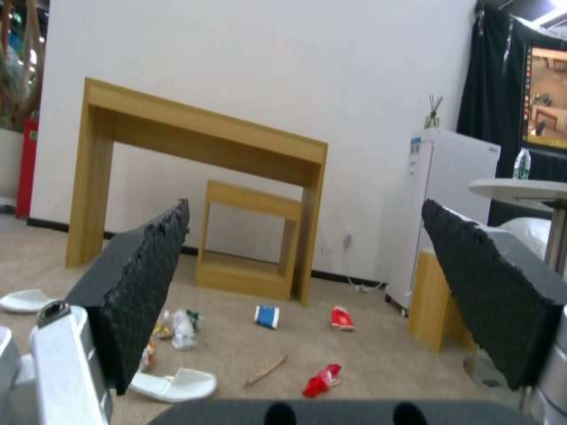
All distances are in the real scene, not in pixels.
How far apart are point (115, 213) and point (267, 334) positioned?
1478 millimetres

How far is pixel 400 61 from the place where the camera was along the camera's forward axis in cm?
240.5

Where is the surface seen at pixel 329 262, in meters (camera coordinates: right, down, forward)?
(0.400, 0.302, 2.408)

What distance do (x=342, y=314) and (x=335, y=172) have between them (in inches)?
41.66

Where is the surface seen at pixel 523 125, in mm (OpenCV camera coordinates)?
(1037, -290, 1190)

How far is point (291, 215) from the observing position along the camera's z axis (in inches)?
67.85

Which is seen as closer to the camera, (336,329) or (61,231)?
(336,329)

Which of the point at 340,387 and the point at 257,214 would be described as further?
the point at 257,214

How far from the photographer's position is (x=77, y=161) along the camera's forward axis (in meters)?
1.459

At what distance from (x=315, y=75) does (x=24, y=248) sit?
6.949 feet

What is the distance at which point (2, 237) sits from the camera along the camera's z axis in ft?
5.530

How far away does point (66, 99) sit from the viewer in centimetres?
197.9

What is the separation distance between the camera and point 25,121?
6.843ft

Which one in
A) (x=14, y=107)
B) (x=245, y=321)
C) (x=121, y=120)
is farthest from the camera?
(x=14, y=107)

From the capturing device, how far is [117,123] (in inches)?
69.36

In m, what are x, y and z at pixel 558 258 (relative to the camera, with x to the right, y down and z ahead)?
(1.237, 0.143, 1.243)

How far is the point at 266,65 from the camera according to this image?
2.208 metres

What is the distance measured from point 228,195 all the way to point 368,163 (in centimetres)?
133.0

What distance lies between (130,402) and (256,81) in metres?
1.859

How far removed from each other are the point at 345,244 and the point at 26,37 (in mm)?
2840

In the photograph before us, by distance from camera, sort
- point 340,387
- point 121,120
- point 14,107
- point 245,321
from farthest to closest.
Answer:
point 14,107 → point 121,120 → point 245,321 → point 340,387

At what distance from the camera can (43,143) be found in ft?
6.465
